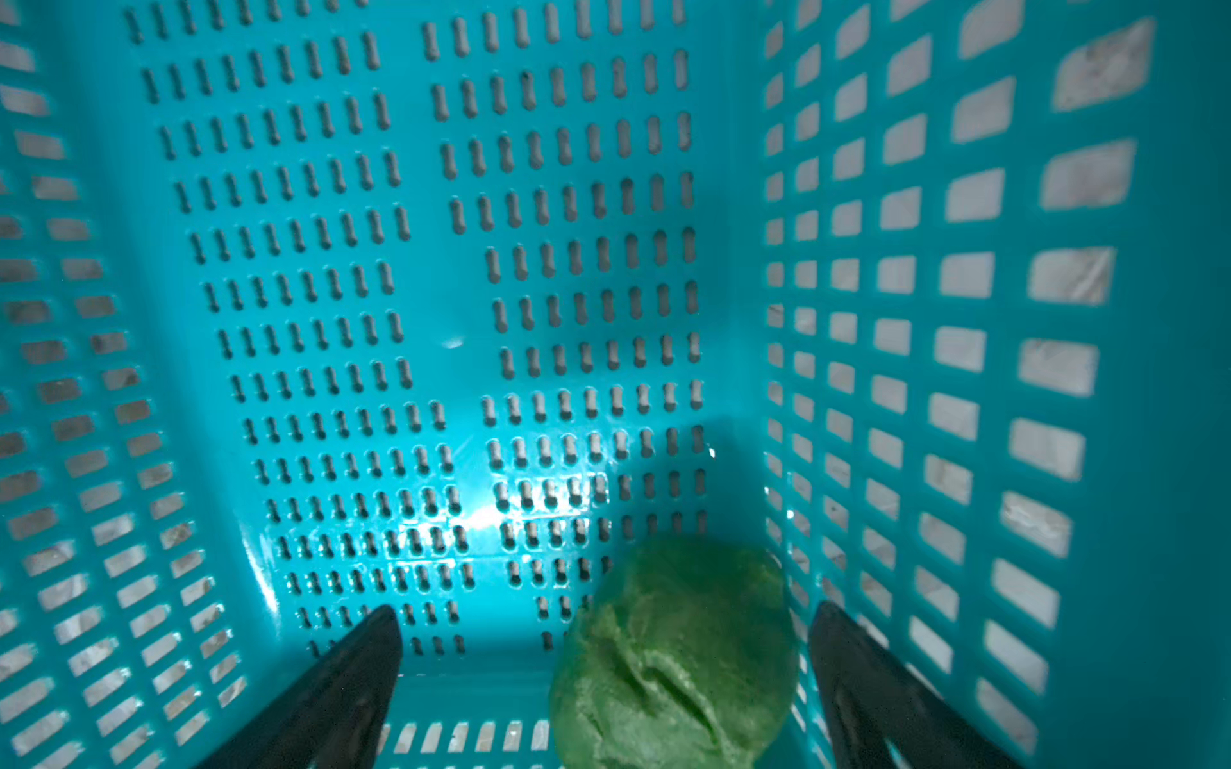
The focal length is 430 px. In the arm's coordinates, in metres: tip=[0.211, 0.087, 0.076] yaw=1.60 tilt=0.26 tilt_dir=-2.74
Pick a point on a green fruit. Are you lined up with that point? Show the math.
Green fruit: at (673, 687)
Going straight down, the gripper lands at: (619, 489)
Gap right in the picture ~ 0.017 m
Gap up in the picture ~ -0.025 m
Picture right, in the arm's axes = (cos(yaw), sin(yaw)) = (cos(1.60), sin(1.60)) = (-0.029, 1.000)
Picture up, in the arm's axes = (-sin(yaw), cos(yaw)) = (-1.000, -0.029)
Move = gap right * picture right + gap up * picture up = 0.017 * (-0.029, 1.000) + (-0.025) * (-1.000, -0.029) = (0.025, 0.018) m
Target = tip + move = (0.211, 0.087) + (0.025, 0.018) = (0.236, 0.105) m
Distance to move = sqrt(0.025**2 + 0.018**2) = 0.031 m
Lined up (within 0.02 m)? 0.031 >= 0.02, so no
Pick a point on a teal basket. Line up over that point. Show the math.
Teal basket: at (468, 295)
Going straight down, the gripper lands at: (619, 489)
Gap right in the picture ~ -0.050 m
Gap up in the picture ~ 0.064 m
Picture right, in the arm's axes = (cos(yaw), sin(yaw)) = (cos(1.60), sin(1.60)) = (-0.029, 1.000)
Picture up, in the arm's axes = (-sin(yaw), cos(yaw)) = (-1.000, -0.029)
Move = gap right * picture right + gap up * picture up = -0.050 * (-0.029, 1.000) + 0.064 * (-1.000, -0.029) = (-0.063, -0.052) m
Target = tip + move = (0.211, 0.087) + (-0.063, -0.052) = (0.148, 0.035) m
Distance to move = sqrt((-0.063)**2 + (-0.052)**2) = 0.082 m
Lined up to begin with (within 0.02 m)? 0.082 >= 0.02, so no
